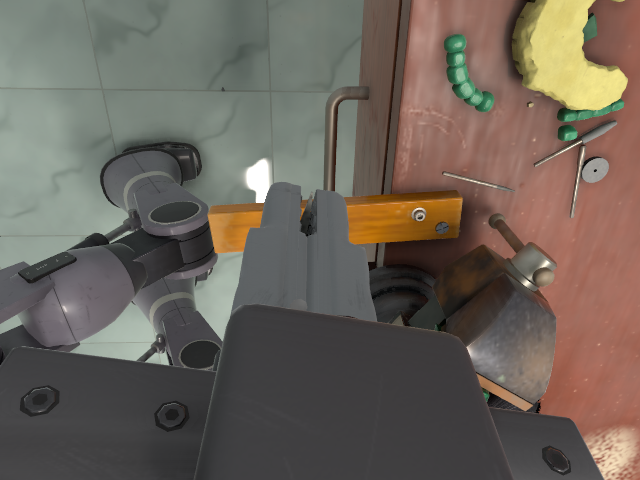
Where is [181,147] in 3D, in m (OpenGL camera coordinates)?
(-0.335, 0.224, -1.089)

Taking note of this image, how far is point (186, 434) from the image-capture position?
0.206 feet

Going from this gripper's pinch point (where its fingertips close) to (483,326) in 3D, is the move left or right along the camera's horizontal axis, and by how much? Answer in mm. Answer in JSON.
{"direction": "right", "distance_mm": 78}

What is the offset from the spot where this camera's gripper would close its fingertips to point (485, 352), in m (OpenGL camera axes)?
(0.079, -0.056, -0.038)

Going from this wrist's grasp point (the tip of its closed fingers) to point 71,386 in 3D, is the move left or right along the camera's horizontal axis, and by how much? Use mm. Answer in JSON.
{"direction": "left", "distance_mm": 29}

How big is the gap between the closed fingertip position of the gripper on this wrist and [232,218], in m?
0.106

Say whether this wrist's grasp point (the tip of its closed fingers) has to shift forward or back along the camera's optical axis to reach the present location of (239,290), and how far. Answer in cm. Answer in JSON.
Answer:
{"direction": "back", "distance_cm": 5.6}

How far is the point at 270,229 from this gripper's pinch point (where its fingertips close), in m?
0.035

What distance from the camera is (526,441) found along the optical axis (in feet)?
0.245

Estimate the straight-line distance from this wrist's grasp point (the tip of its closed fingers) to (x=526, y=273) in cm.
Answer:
12.2

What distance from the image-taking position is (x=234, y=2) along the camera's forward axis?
0.959 meters

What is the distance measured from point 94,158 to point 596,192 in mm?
1127

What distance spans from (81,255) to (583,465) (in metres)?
0.661

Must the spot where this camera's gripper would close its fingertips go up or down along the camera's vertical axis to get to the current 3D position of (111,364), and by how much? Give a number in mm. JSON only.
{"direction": "down", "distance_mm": 26}

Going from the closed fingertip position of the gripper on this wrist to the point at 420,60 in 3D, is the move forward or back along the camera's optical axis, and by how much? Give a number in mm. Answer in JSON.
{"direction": "forward", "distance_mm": 70}

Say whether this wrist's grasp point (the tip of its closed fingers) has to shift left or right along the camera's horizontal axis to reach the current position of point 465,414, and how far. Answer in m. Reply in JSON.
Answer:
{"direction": "right", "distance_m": 0.023}

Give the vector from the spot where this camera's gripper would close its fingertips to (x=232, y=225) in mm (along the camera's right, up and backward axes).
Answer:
(-43, 1, -99)

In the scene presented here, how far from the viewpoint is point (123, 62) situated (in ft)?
3.310

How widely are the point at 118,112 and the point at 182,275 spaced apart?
54.1 cm

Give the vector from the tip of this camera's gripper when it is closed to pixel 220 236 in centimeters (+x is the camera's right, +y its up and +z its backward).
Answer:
(-5.1, -0.5, -10.2)
